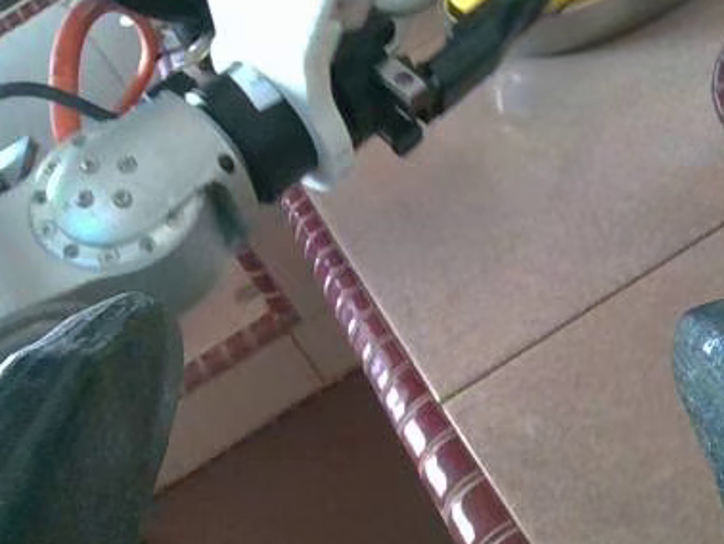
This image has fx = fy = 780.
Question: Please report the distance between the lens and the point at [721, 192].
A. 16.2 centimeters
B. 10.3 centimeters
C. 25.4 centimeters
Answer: C

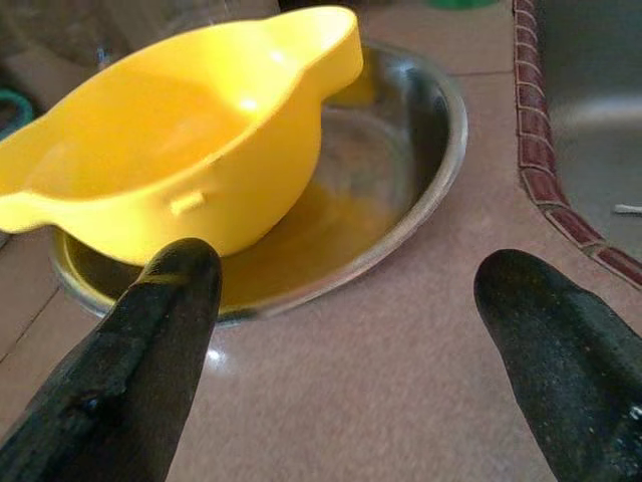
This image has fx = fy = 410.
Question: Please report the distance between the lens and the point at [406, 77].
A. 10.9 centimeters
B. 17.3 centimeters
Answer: B

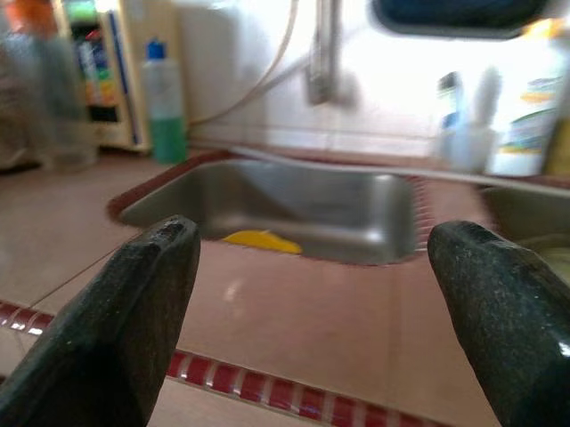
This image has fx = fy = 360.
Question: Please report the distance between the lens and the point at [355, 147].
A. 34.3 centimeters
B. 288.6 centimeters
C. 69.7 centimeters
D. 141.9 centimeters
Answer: C

